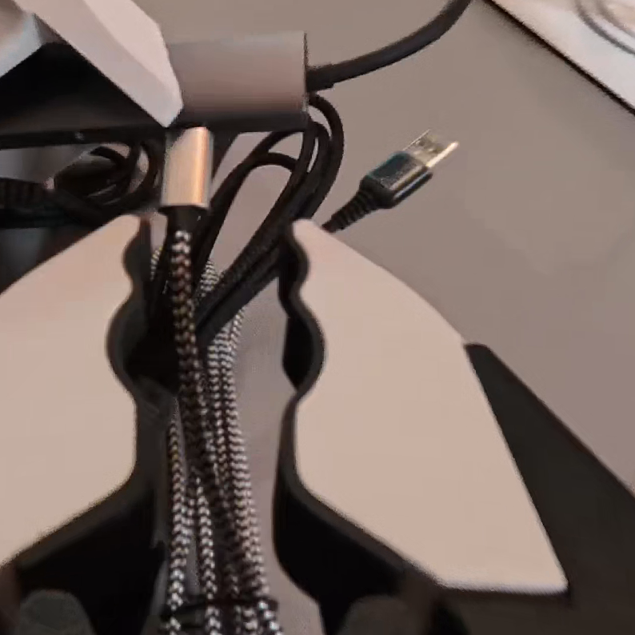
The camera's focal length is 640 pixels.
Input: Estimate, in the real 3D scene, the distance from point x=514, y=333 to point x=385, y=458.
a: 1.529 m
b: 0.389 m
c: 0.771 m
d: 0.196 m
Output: d
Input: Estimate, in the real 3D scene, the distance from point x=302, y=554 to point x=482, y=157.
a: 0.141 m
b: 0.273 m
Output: b
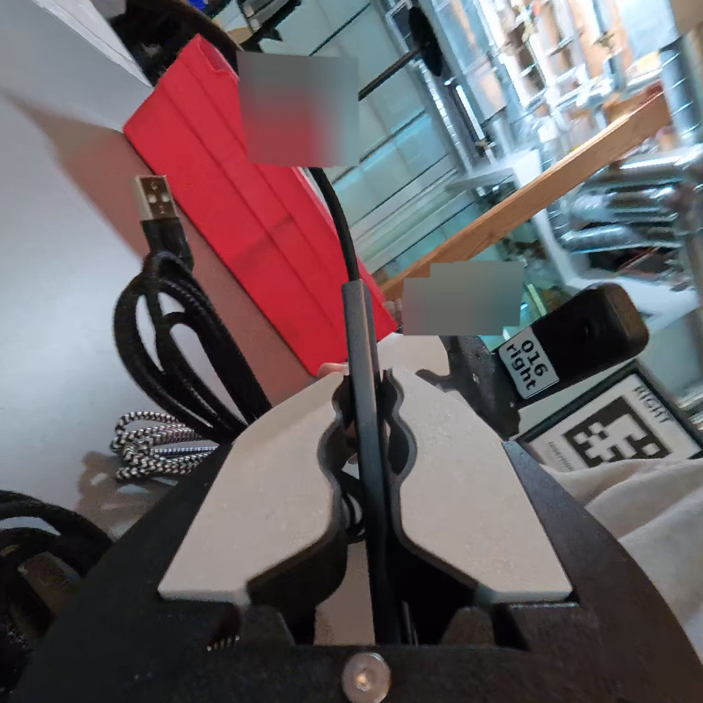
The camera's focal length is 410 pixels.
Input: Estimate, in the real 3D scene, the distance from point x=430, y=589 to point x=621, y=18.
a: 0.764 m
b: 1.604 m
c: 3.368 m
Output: c
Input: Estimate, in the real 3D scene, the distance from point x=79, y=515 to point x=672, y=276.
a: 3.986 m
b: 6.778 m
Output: a
